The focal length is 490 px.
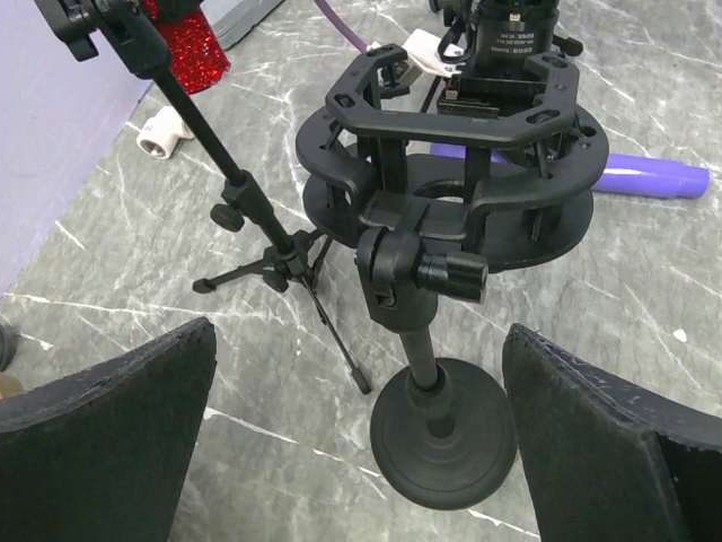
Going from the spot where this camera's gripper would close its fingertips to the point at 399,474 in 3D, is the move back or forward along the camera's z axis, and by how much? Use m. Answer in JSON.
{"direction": "forward", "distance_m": 0.201}

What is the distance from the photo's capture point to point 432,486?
0.341 m

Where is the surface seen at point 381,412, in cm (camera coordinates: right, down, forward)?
(1.6, 10.9, 37.5)

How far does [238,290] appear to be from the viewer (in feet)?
1.534

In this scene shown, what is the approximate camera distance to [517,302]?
0.403 meters

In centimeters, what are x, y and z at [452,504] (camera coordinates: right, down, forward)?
(6.5, 16.4, 33.8)

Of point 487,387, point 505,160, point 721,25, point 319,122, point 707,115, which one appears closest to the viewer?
point 505,160

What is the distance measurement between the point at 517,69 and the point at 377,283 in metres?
0.289

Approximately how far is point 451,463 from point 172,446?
0.267 m

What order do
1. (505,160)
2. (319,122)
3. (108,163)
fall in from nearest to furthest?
(505,160), (319,122), (108,163)

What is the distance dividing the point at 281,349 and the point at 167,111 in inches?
12.53

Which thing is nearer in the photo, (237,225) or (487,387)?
(237,225)

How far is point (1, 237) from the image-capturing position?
20.44 inches

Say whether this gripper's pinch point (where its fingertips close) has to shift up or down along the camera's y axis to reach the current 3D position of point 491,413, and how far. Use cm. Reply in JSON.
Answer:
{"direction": "down", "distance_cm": 8.6}

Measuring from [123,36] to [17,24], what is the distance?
0.400m

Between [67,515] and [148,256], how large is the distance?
465 mm

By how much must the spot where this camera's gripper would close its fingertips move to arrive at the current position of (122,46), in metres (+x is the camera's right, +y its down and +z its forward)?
(-0.104, -0.117, 0.068)

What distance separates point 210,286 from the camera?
0.465m

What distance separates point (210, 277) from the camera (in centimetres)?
48.2

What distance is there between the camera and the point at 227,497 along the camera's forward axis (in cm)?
38.1

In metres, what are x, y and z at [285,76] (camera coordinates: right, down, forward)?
(-0.090, -0.236, 0.594)

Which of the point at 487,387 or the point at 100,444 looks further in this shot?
the point at 487,387

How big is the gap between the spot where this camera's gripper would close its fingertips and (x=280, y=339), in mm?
297

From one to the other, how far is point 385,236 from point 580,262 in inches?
12.90

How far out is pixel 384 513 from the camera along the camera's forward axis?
35.2cm

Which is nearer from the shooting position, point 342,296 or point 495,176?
point 495,176

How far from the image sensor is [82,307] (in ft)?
1.632
